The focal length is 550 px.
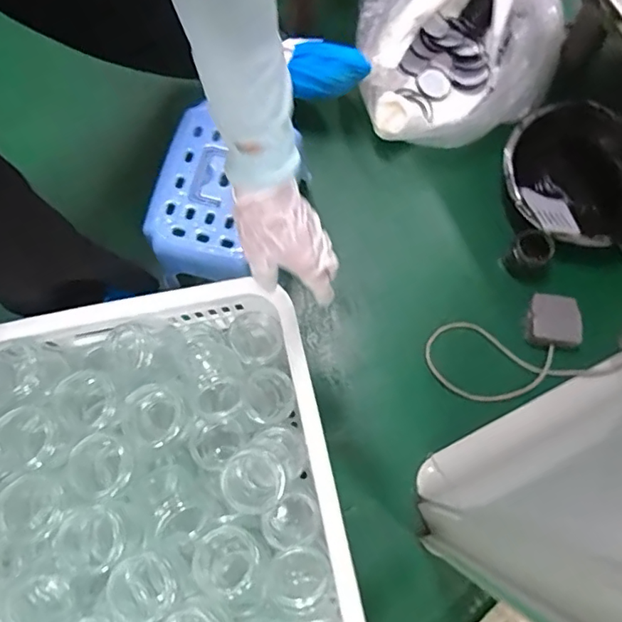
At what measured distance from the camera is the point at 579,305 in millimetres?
898

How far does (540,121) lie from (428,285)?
373 millimetres

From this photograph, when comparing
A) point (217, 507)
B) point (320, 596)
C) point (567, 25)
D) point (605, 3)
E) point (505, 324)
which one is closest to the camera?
point (320, 596)

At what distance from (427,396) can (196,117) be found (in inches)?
22.15

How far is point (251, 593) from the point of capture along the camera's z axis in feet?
1.89

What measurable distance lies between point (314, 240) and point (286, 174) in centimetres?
7.3

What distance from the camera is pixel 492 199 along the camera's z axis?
95.0cm

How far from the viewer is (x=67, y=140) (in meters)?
0.97

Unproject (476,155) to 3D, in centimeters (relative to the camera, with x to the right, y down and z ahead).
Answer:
(29.0, -27.3, 96.3)

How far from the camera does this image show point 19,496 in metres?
0.57

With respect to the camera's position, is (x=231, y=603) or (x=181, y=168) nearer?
(x=231, y=603)

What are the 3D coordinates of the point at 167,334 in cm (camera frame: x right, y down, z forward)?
(-16.7, 2.7, 63.8)

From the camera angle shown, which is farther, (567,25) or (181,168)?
(567,25)

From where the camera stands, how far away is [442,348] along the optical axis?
2.977 ft

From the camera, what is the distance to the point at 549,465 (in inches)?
32.85

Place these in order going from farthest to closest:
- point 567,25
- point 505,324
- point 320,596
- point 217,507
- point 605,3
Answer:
point 567,25 > point 505,324 > point 605,3 > point 217,507 > point 320,596

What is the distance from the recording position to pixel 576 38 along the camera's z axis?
98.9 centimetres

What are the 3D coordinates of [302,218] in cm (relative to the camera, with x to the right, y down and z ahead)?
(-0.7, -7.5, 44.4)

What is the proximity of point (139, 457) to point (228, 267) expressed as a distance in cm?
28.9

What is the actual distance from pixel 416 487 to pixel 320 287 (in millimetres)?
486

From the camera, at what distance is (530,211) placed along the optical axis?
906 millimetres

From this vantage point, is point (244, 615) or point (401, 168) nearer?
point (244, 615)

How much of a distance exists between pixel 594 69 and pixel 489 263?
0.41m
